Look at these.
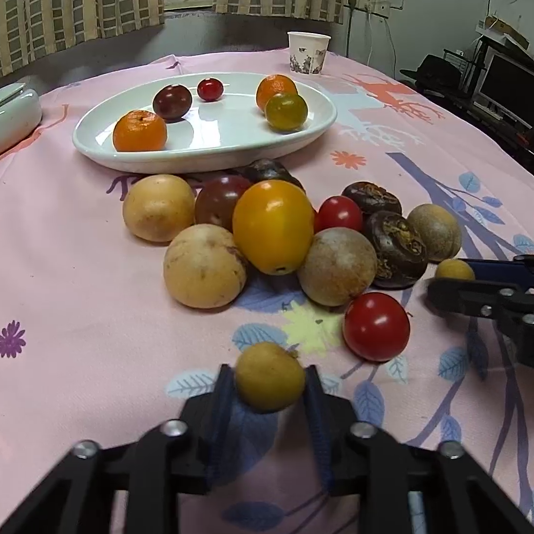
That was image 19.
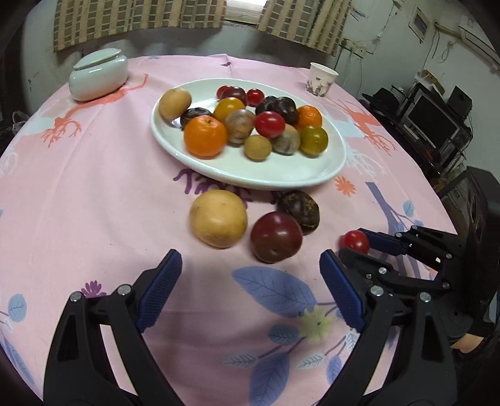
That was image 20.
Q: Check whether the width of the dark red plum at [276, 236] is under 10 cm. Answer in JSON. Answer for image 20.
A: {"result": true}
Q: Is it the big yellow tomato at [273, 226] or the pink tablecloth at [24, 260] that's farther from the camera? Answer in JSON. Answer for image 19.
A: {"result": "pink tablecloth"}
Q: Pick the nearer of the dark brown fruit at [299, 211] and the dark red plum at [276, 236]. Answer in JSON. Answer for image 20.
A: {"result": "dark red plum"}
